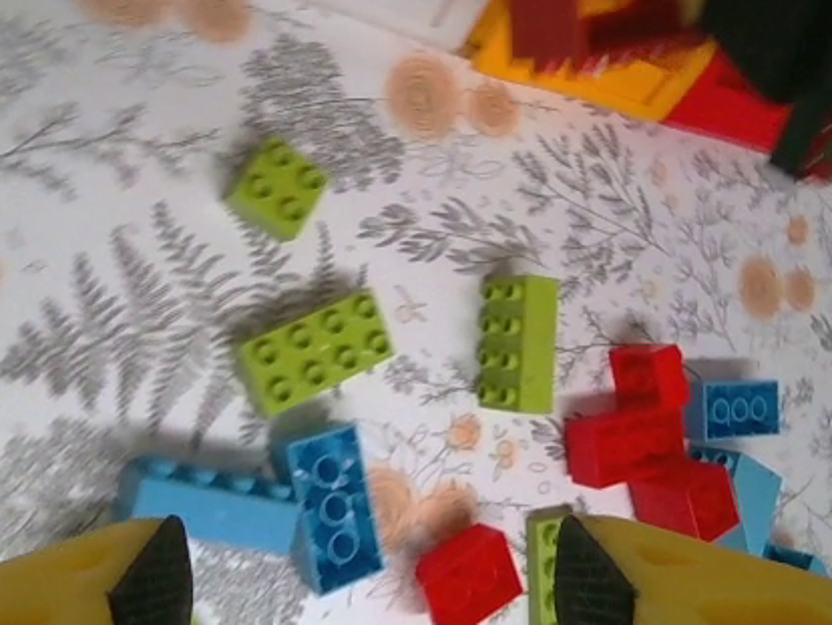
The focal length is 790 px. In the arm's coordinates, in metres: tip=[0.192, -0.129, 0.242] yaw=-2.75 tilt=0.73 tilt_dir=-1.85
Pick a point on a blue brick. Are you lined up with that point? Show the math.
Blue brick: pixel (224, 507)
Spot straight below the gripper: (71, 414)
Offset right in the picture ≈ 0.049 m
Offset up in the picture ≈ -0.034 m
Picture right, in the arm's axes = (cos(yaw), sin(yaw)) = (cos(-2.75), sin(-2.75)) = (-0.924, -0.382)
Picture up, in the arm's axes = (-sin(yaw), cos(yaw)) = (0.382, -0.924)
Move = offset right * picture right + offset up * picture up = 0.049 * (-0.924, -0.382) + (-0.034) * (0.382, -0.924) = (-0.058, 0.013) m
Goal = tip + move = (0.192, -0.129) + (-0.058, 0.013) = (0.134, -0.116) m
Length of the move = sqrt((-0.058)^2 + 0.013^2) = 0.059 m
Lined up (within 0.02 m)? 0.059 >= 0.02, so no
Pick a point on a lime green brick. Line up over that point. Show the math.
Lime green brick: pixel (314, 354)
Spot straight below the gripper: (71, 414)
Offset right in the picture ≈ 0.091 m
Offset up in the picture ≈ 0.022 m
Picture right, in the arm's axes = (cos(yaw), sin(yaw)) = (cos(-2.75), sin(-2.75)) = (-0.924, -0.382)
Picture up, in the arm's axes = (-sin(yaw), cos(yaw)) = (0.382, -0.924)
Move = offset right * picture right + offset up * picture up = 0.091 * (-0.924, -0.382) + 0.022 * (0.382, -0.924) = (-0.076, -0.055) m
Goal = tip + move = (0.192, -0.129) + (-0.076, -0.055) = (0.116, -0.184) m
Length of the move = sqrt((-0.076)^2 + (-0.055)^2) = 0.094 m
Lined up to begin with (within 0.02 m)? 0.094 >= 0.02, so no
